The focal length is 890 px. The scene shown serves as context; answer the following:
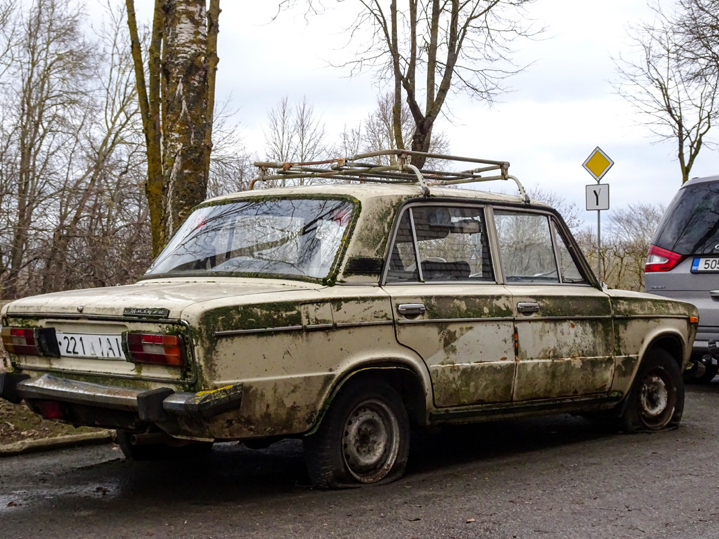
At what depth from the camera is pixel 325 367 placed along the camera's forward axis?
15.3ft

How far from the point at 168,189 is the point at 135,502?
3.81 metres

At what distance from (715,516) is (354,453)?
1.92 metres

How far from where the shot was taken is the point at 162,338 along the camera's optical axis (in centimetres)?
426

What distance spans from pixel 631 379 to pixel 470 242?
73.2 inches

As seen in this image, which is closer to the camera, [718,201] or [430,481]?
[430,481]

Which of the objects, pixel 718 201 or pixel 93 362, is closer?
pixel 93 362

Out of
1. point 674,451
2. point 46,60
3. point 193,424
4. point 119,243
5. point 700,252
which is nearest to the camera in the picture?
point 193,424

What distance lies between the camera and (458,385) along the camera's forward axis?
212 inches

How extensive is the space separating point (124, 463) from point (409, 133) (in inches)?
1119

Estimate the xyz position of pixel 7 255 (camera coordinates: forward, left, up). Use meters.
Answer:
(14.62, 5.83, 0.23)

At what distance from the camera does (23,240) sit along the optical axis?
14.4m

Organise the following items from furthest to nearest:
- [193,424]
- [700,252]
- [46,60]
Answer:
[46,60] → [700,252] → [193,424]

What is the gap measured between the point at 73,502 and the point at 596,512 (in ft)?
9.15

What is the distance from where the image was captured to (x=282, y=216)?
534 cm

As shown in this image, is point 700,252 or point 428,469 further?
point 700,252

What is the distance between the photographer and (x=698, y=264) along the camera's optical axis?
29.1ft

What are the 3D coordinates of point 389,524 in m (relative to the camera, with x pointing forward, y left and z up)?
(4.29, -0.14, -1.23)

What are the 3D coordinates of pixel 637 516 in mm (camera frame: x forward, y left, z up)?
(4551, -1422, -1262)

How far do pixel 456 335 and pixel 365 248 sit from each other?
81cm

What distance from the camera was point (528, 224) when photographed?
628 cm

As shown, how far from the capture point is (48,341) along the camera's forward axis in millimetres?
4907

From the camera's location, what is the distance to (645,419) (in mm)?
6947
